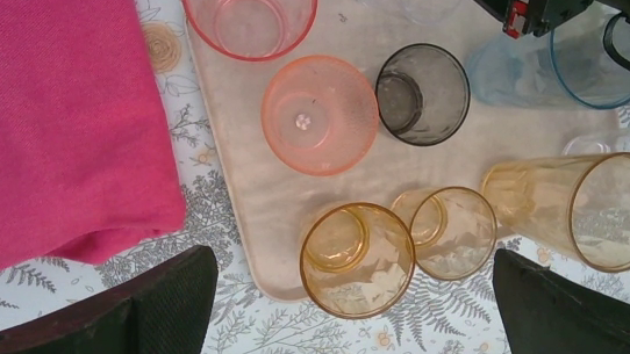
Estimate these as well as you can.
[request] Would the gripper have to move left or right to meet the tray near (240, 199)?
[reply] Left.
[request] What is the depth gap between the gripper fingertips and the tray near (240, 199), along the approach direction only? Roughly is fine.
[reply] 16cm.
